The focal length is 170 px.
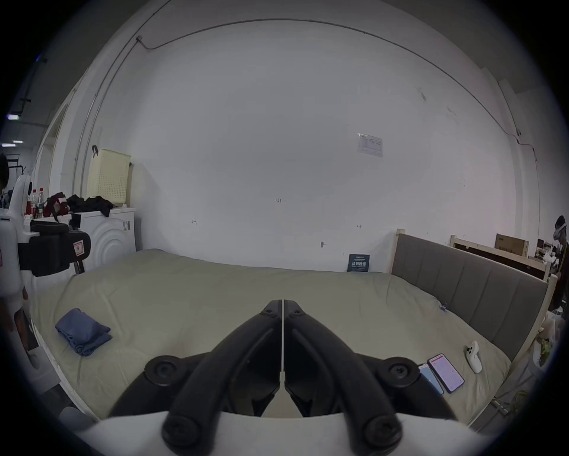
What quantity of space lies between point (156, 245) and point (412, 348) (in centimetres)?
180.3

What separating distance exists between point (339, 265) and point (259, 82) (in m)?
1.61

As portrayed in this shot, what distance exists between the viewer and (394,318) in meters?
0.54

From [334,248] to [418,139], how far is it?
1.26 meters

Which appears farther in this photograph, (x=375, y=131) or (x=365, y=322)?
(x=375, y=131)

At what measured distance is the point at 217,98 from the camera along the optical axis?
3.478 ft

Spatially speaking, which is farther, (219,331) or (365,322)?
(365,322)

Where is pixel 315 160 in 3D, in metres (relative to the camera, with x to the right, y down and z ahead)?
(0.219, -0.482, 1.123)

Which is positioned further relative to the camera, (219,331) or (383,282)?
(383,282)

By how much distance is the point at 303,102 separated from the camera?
1065 mm

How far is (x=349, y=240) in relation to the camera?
3.878ft

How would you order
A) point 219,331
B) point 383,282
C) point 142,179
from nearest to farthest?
point 219,331 < point 383,282 < point 142,179

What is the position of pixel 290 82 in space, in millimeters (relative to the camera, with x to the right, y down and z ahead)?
(46, -1191, 1039)

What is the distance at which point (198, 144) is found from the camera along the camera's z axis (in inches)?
43.80

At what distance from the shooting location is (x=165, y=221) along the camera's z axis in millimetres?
1185

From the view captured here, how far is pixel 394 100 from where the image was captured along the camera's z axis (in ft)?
3.33

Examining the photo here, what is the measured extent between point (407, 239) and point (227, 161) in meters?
1.40

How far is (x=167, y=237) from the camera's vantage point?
119.9 cm

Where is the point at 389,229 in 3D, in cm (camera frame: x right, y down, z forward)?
(82.4, 1.2, 116.6)

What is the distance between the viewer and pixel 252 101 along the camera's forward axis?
1068mm

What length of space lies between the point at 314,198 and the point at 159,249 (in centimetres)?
131.7

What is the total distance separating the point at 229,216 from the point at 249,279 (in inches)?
19.67

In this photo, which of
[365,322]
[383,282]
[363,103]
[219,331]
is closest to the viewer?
[219,331]
